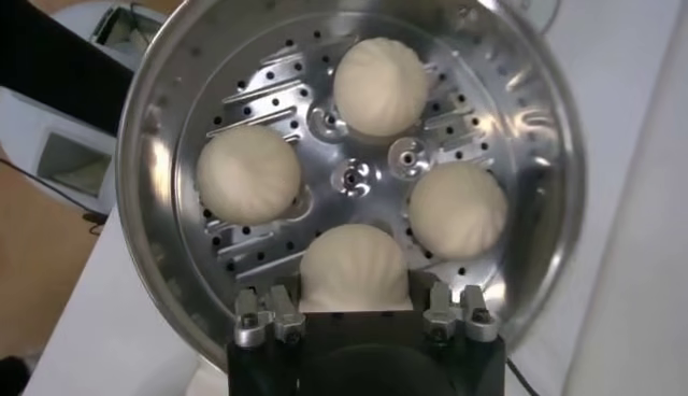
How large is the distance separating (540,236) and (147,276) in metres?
0.254

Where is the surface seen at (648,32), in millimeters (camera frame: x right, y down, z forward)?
(425, -241, 493)

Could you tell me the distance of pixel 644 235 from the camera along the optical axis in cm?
44.5

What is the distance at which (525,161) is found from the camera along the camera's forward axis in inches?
10.73

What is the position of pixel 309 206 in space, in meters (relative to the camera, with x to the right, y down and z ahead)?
(-0.030, 0.001, 0.285)

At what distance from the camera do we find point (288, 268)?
0.917 ft

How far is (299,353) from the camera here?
13.9 centimetres

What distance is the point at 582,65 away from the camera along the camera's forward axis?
1.579ft

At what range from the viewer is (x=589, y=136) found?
18.61 inches

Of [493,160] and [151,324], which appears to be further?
[151,324]

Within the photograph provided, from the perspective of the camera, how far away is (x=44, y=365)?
1.315 ft

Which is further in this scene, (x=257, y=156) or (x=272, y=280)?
(x=272, y=280)

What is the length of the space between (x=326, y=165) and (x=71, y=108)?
2.613 ft

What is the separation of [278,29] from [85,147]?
0.958 m

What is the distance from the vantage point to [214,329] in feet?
0.728

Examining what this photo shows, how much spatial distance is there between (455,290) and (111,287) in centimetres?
38.6

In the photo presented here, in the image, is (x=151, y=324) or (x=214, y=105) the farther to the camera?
(x=151, y=324)
